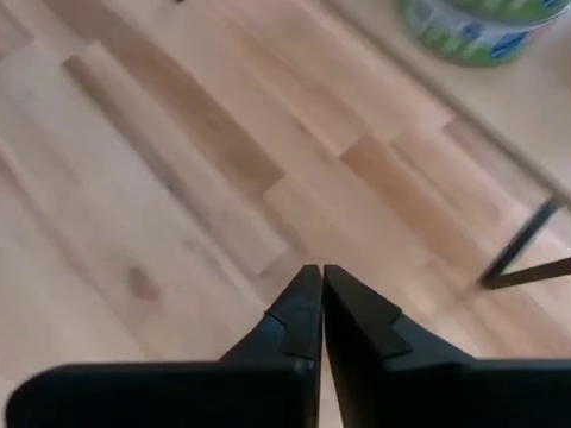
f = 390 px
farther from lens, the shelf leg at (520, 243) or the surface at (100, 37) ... surface at (100, 37)
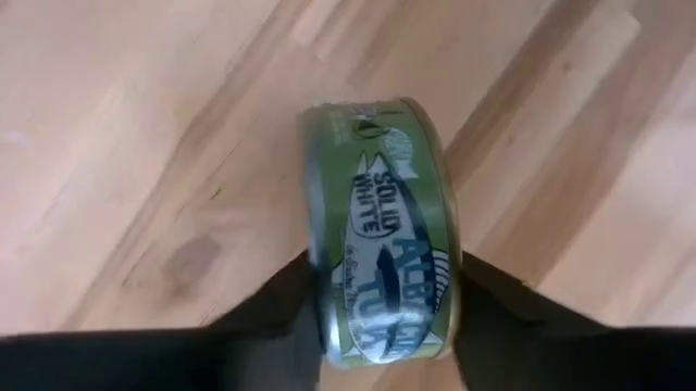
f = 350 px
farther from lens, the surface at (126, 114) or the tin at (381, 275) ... surface at (126, 114)
